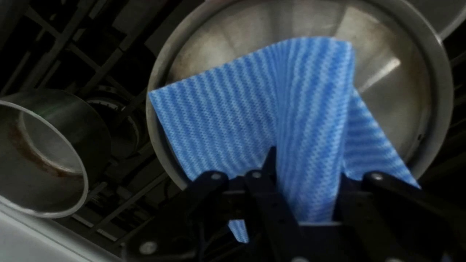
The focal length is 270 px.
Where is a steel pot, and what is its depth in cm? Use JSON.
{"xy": [42, 111], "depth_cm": 27.0}
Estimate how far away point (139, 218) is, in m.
0.474
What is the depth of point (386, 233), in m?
0.081
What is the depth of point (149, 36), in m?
0.308
